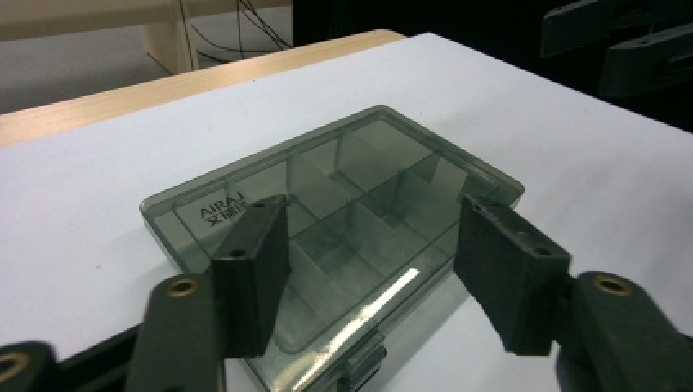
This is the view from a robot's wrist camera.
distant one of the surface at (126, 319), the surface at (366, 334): surface at (126, 319)
